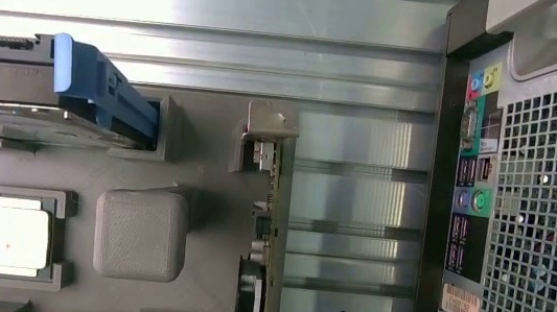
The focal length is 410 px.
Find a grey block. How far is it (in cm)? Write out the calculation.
Position in the image: (140, 225)
Opposite edges: (96, 231), (185, 237)
Apparent span = √((185 - 96)² + (237 - 231)²) = 89 px
Real span ≈ 2.9 cm
Depth = focal length · real span / apparent span = 410 · 2.9 / 89 = 13.4 cm
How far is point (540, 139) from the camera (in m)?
0.19
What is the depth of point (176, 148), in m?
0.26
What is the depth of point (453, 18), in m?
0.25
